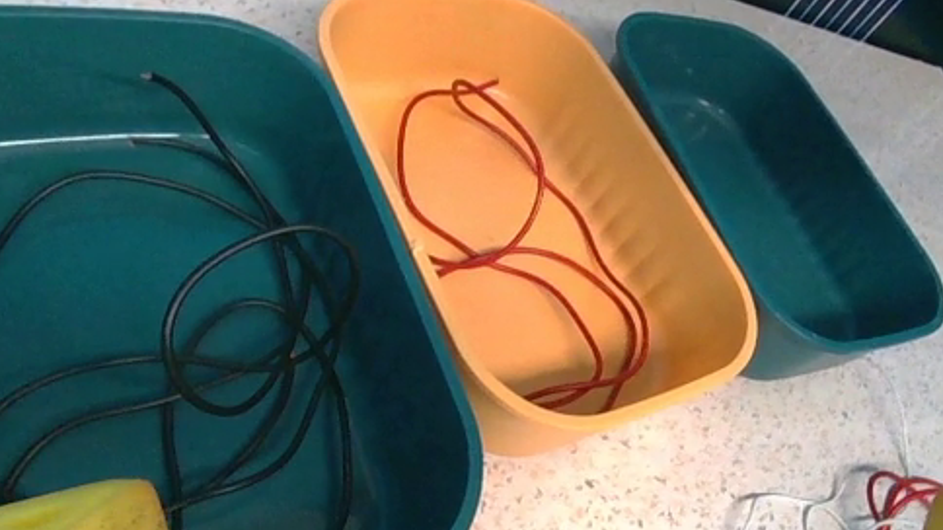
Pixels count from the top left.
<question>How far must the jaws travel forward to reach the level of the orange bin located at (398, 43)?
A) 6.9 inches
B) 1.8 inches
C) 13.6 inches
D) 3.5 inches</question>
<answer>C) 13.6 inches</answer>
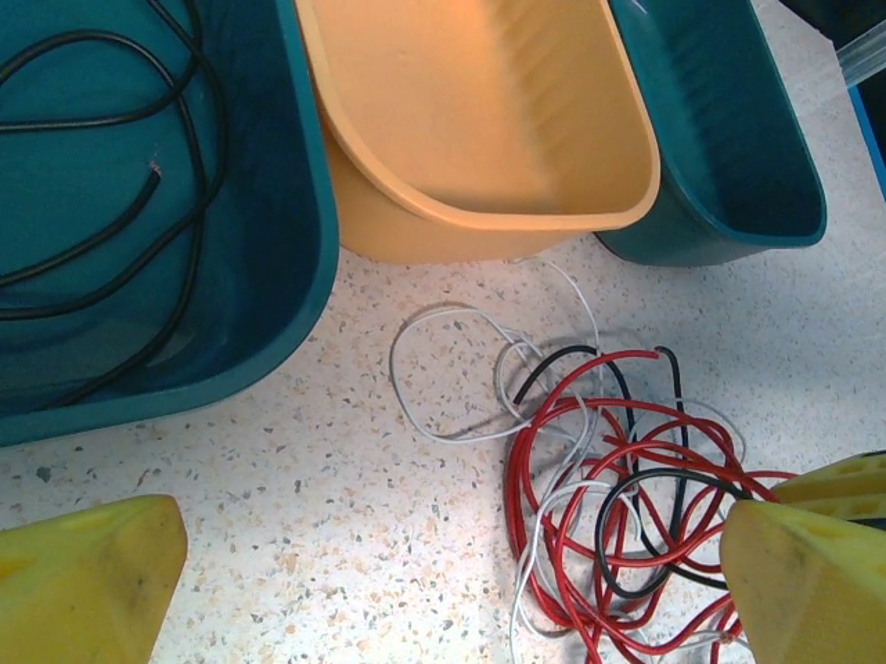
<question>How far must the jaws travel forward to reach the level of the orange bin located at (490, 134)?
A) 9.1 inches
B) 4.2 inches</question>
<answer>A) 9.1 inches</answer>
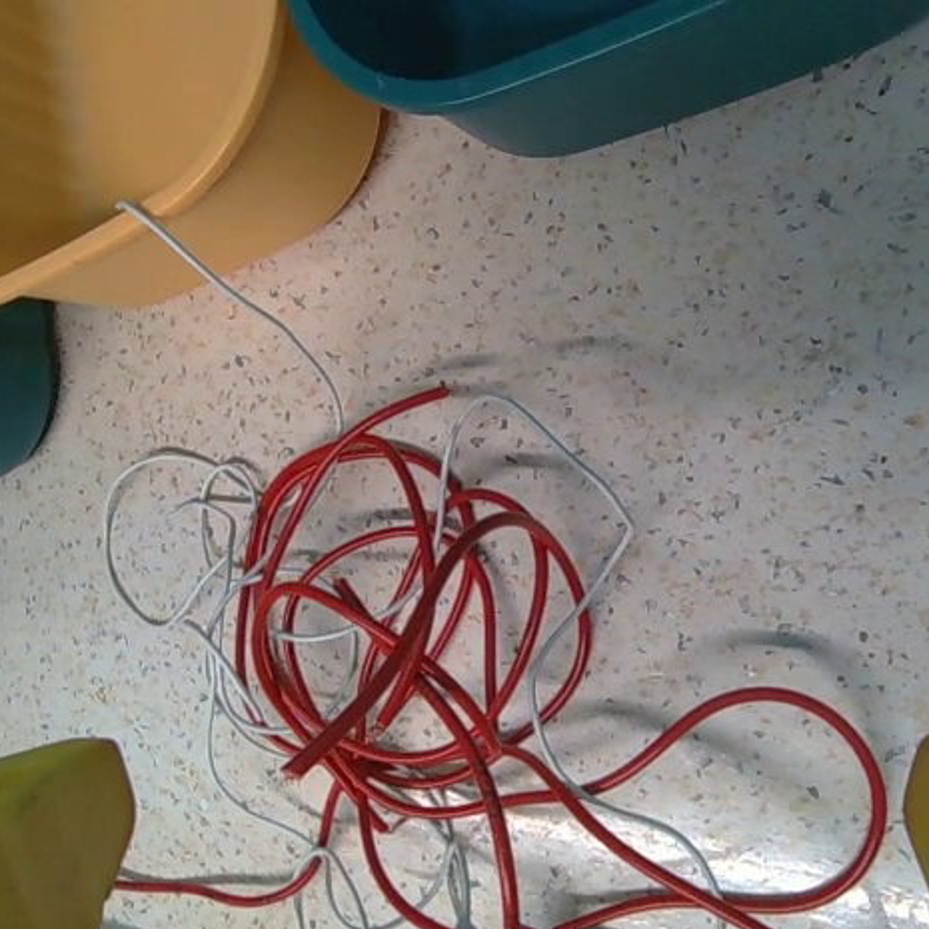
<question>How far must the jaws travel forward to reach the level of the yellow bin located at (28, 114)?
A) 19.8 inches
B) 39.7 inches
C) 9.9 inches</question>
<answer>C) 9.9 inches</answer>
